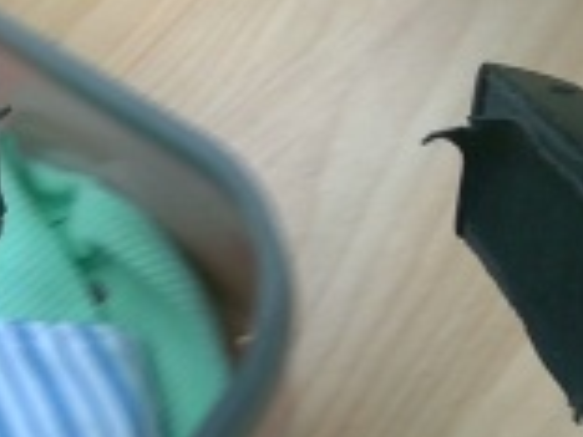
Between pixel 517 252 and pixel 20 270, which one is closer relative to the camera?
pixel 517 252

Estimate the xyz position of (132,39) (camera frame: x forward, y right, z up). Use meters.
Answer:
(0.282, -0.057, 0.064)

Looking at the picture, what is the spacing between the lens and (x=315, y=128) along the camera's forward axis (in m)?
0.259

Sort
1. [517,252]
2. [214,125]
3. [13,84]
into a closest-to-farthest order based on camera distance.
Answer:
[517,252] → [13,84] → [214,125]

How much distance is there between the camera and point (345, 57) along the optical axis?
0.881ft

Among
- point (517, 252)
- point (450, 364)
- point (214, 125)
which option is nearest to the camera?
point (517, 252)

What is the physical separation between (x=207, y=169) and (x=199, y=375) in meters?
0.076

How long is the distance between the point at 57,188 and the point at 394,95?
109 mm

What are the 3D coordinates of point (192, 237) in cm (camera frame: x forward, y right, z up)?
(20.4, -2.5, -0.5)

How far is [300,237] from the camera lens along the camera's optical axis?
0.801 feet

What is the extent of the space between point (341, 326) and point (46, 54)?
112mm

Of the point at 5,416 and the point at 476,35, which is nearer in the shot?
the point at 5,416

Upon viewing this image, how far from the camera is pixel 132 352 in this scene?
215 millimetres

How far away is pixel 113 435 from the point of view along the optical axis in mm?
198

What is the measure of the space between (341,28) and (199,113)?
0.056 metres

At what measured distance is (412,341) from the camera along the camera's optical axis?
0.750 ft

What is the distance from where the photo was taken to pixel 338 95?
263mm

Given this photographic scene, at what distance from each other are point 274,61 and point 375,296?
0.087 metres

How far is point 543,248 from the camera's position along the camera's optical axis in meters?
0.096

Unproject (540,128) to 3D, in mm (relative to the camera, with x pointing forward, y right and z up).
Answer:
(95, 27, 10)

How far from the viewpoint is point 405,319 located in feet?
0.759

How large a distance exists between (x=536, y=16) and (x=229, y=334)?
142 mm
